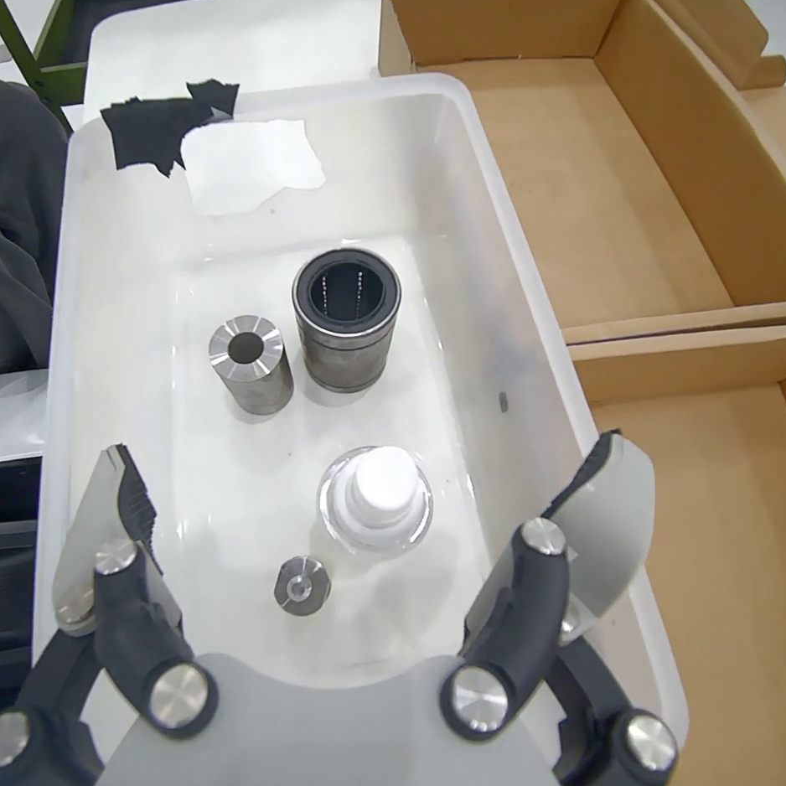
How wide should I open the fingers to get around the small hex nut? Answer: ~23 millimeters
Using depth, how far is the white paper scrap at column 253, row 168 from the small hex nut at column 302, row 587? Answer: ~223 millimeters
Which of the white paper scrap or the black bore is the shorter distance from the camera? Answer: the black bore
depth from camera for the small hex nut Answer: ~173 millimeters
